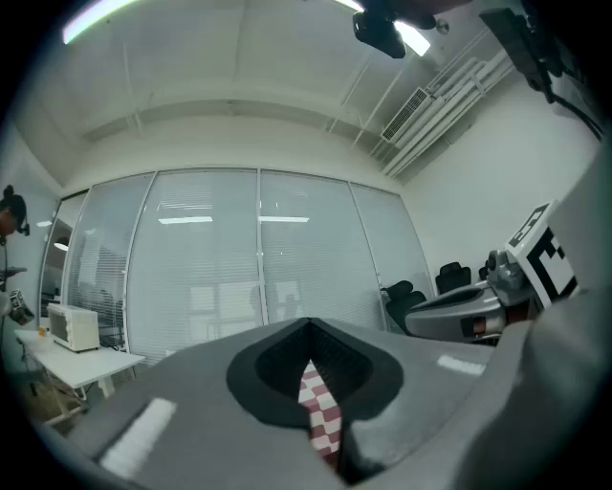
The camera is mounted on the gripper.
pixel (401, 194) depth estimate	203 cm.
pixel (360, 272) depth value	125 cm.
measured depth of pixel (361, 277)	124 cm.
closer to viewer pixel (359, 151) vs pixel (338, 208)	Pixel (338, 208).
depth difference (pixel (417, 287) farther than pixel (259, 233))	40 cm.
